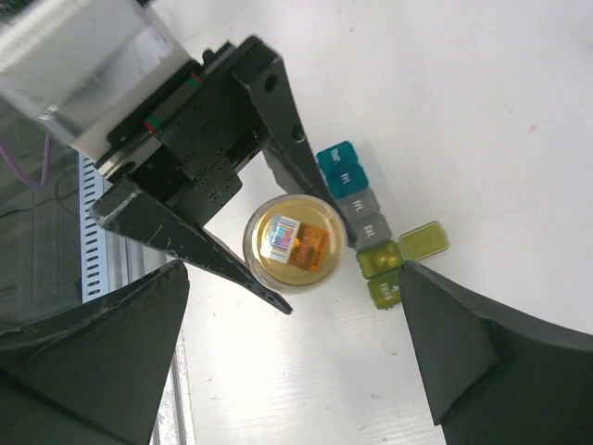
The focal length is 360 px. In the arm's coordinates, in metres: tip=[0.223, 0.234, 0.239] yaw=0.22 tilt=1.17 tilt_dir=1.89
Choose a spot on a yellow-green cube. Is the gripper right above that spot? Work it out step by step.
Yellow-green cube: pixel (384, 257)
Going straight down, the gripper lands at: (294, 267)
Error right in the picture ~ 0.037 m
Error up in the picture ~ 0.041 m
Picture right, in the arm's axes = (cos(yaw), sin(yaw)) = (cos(0.22), sin(0.22)) = (0.976, 0.218)
Picture up, in the arm's axes = (-sin(yaw), cos(yaw)) = (-0.218, 0.976)
Move = error right * picture right + error up * picture up = 0.037 * (0.976, 0.218) + 0.041 * (-0.218, 0.976) = (0.027, 0.048) m
New position = tip + move = (0.223, 0.234) + (0.027, 0.048) = (0.250, 0.282) m
Length of the move = sqrt(0.027**2 + 0.048**2) = 0.055 m
Lined up (within 0.02 m)? 0.055 >= 0.02, so no
